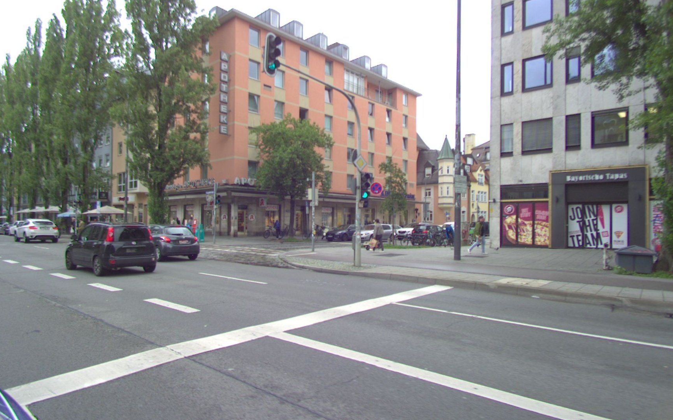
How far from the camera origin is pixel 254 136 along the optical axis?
1358 inches

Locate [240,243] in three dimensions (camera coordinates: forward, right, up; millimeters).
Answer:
(27624, -6878, -2312)

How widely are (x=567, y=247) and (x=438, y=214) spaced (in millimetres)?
40989

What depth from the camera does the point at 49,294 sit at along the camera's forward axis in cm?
770

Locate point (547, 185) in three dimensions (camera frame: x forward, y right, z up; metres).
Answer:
(20.77, 10.90, 1.23)

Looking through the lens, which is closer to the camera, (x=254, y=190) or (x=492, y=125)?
(x=492, y=125)

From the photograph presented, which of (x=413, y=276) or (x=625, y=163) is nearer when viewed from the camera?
(x=413, y=276)

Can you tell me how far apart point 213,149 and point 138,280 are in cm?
2621

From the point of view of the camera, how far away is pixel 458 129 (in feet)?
51.2

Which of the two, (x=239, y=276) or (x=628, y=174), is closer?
(x=239, y=276)

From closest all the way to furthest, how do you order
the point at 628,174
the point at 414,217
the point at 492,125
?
the point at 628,174, the point at 492,125, the point at 414,217

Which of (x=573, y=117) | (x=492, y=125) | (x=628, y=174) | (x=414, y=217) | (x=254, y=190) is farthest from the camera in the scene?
(x=414, y=217)

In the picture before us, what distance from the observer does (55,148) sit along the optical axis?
4519 centimetres

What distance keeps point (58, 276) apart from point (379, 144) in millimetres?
40702

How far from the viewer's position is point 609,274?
37.7 feet

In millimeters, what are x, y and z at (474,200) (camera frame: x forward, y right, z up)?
(66930, 23103, 1545)

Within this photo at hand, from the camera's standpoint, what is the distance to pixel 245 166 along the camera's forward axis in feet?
109

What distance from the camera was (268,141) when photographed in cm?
2827

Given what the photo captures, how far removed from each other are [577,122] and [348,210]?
27.4 m

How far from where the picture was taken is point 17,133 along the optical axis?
171ft

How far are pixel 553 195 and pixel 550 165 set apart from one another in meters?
1.54

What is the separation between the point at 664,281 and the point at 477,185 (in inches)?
2349

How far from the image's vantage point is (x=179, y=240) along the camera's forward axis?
14516 mm
